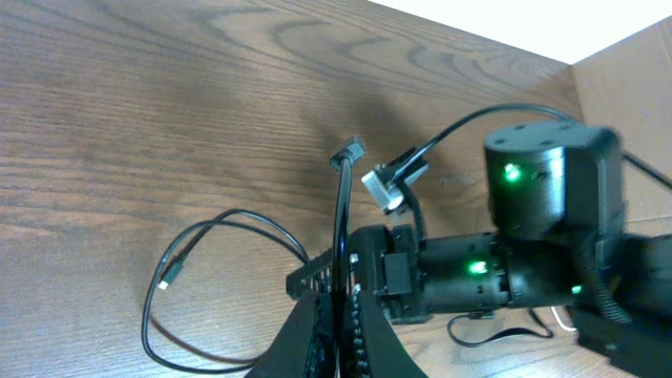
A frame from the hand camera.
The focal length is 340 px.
Depth of the point at <50, 63> from the viewer?
Answer: The point at <50, 63> sits 322 mm from the camera.
Estimate how far from the lens the point at <192, 224> is.
Answer: Relative to the camera, the point at <192, 224> sits at a depth of 352 mm.
If I'm looking through this camera, how far away is the point at <540, 37>?
Answer: The image puts the point at <540, 37> at a depth of 723 mm.
Judging from the image, how far is the point at <160, 362> from the point at <192, 224>?
Answer: The straight-line distance between the point at <160, 362> and the point at <192, 224> is 131 mm.
Estimate the true distance between the point at <50, 63> and the point at <626, 186>.
Answer: The actual distance between the point at <50, 63> and the point at <626, 186> is close to 1044 mm.
What is the distance between the camera and the point at <293, 177>?
Answer: Seen from the camera, the point at <293, 177> lies at a depth of 419 mm.
In terms of distance from the camera, does the point at <626, 186> exceed the point at <22, 331>?
Answer: Yes.
Find out if the point at <160, 362> is farther than 100 mm from the camera
Answer: Yes.
